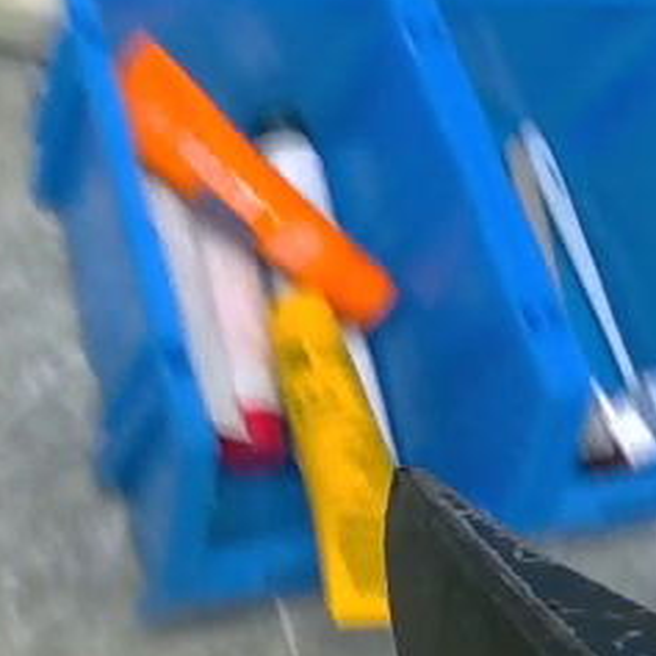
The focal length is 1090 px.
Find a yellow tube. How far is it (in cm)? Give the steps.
Location: (336, 460)
Opposite edges: (299, 466), (388, 447)
Span in pixels = √((388 − 299)² + (466 − 447)²) = 91 px
True span ≈ 3.5 cm
Depth = focal length × true span / span in pixels = 1090 × 3.5 / 91 = 41.9 cm
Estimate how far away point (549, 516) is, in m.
0.43
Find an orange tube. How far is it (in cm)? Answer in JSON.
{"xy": [258, 178], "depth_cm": 45.6}
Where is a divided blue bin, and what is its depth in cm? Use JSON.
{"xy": [195, 494], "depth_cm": 35.1}
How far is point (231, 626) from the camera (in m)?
0.43
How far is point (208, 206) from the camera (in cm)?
46.4
